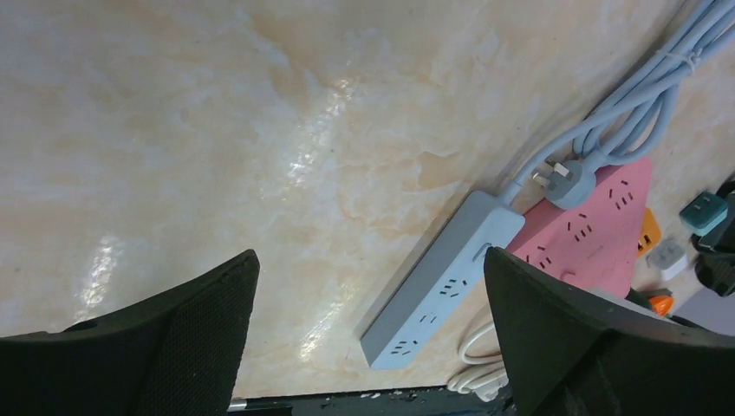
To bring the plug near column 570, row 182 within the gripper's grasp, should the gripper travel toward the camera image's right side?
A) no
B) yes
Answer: B
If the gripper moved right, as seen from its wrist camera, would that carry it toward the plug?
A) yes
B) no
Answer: A
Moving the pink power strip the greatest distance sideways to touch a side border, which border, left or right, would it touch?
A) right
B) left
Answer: B
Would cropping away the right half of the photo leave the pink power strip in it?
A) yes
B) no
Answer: B
